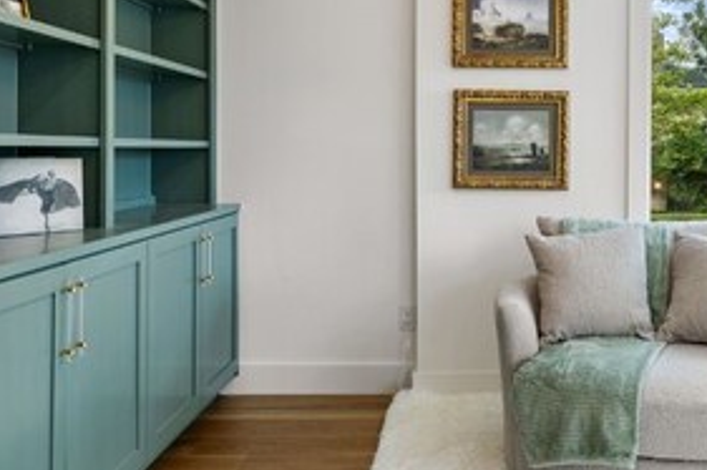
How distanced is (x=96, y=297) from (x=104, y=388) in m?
0.28

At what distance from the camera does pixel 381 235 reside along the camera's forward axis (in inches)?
138

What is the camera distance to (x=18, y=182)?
2.43m

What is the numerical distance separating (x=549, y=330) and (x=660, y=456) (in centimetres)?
65

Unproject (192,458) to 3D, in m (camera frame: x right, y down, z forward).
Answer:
(-0.59, 0.86, 3.00)

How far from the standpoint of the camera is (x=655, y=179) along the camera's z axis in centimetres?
316

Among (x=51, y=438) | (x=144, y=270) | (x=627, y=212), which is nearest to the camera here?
(x=51, y=438)

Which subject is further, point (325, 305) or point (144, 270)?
point (325, 305)

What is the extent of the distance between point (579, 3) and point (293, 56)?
4.71 ft

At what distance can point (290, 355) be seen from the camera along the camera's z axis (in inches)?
144

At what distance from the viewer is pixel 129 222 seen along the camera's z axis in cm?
274

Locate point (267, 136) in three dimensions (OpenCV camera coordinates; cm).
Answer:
(-39, -50, 353)

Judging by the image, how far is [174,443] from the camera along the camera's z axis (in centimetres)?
317

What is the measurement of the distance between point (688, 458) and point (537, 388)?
50cm

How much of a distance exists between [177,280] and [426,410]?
1.21m

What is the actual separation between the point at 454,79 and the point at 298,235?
3.63 feet

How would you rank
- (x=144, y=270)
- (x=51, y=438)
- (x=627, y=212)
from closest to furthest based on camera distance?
(x=51, y=438), (x=144, y=270), (x=627, y=212)

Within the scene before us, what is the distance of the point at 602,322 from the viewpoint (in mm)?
2508

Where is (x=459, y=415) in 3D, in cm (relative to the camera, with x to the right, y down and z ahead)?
(49, 79, 308)

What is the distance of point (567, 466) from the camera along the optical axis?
84.5 inches

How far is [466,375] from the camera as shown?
11.1ft

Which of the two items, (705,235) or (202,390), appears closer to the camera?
(705,235)

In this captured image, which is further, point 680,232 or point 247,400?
point 247,400
